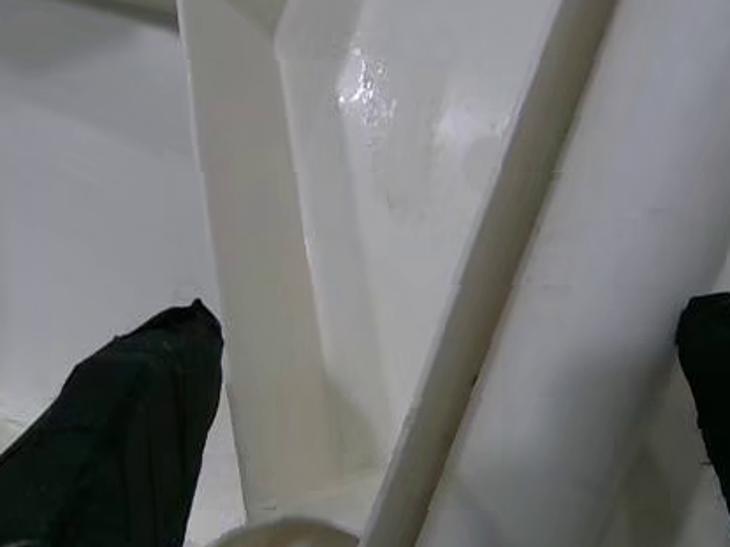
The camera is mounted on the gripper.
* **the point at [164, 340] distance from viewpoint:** 91 mm
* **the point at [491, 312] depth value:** 107 mm
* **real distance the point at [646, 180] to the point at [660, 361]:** 25 mm
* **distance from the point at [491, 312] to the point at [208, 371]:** 42 mm
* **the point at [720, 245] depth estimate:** 97 mm
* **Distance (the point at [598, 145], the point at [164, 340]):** 65 mm
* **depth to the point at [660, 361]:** 99 mm
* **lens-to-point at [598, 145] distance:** 100 mm
